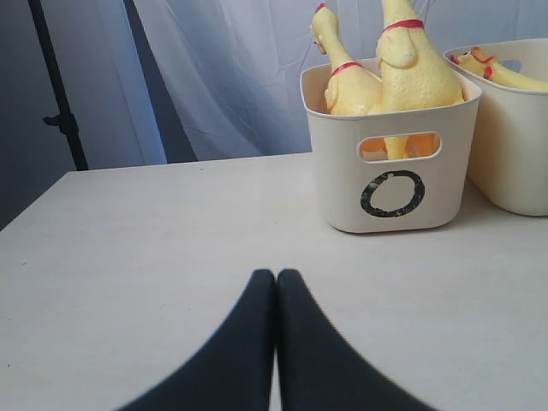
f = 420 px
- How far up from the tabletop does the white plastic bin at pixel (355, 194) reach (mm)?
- 141 millimeters
